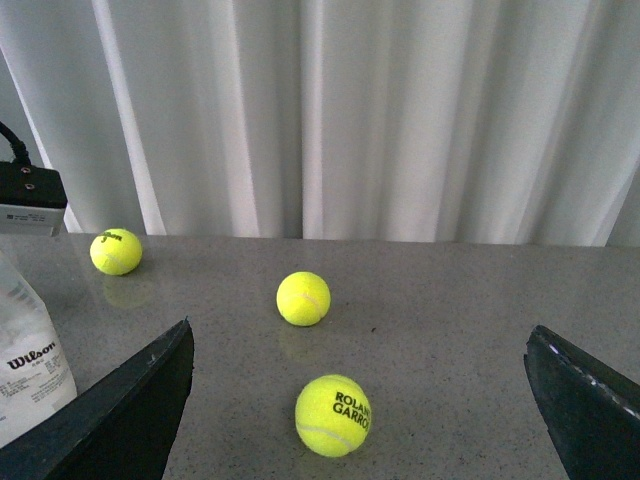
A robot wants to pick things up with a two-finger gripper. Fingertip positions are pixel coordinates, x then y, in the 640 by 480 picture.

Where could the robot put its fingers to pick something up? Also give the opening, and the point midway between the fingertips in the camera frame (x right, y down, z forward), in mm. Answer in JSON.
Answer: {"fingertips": [[87, 263], [148, 242]], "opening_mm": 89, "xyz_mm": [-296, 11, 584]}

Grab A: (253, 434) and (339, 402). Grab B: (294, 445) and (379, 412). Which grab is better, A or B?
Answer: B

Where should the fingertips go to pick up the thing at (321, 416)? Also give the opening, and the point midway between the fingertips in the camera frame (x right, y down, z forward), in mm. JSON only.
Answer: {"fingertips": [[283, 413], [382, 421]], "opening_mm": 87, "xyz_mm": [10, 152, 348]}

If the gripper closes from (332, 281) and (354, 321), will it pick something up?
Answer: No

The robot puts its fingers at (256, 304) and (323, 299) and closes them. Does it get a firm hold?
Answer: No

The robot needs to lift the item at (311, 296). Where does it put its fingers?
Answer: [[270, 300], [334, 293]]

